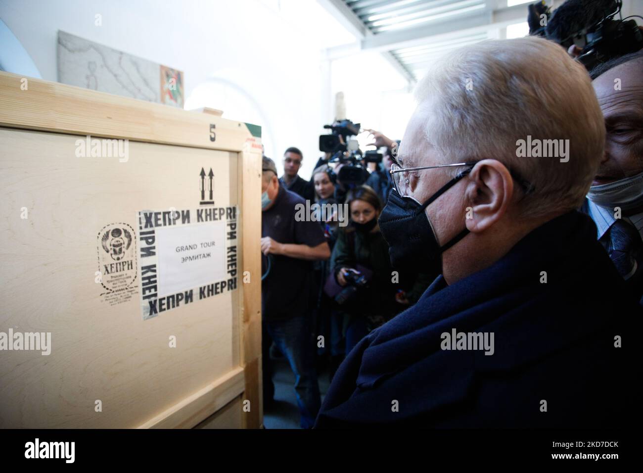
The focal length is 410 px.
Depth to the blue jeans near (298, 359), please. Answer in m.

1.98 m

